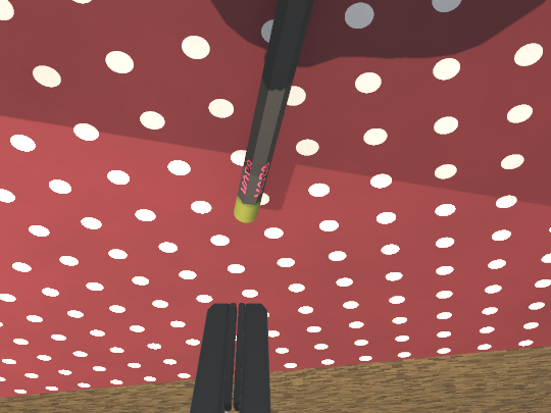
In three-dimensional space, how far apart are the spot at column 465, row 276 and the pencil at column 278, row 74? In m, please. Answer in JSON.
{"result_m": 0.164}
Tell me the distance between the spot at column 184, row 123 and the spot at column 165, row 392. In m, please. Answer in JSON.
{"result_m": 2.729}
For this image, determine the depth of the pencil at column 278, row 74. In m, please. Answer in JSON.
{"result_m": 0.160}
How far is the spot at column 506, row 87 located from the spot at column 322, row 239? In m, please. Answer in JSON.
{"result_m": 0.104}
